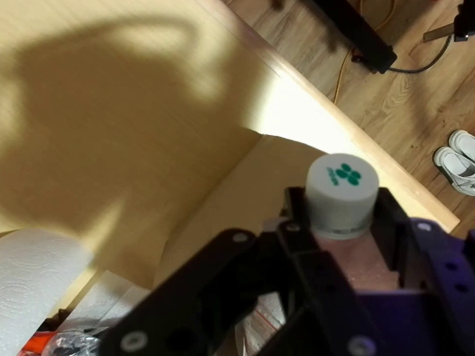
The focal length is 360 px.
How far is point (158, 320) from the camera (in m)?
0.085
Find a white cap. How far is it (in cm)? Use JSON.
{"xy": [341, 185], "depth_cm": 14.5}
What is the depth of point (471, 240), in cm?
11.9
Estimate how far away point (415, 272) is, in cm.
11.0
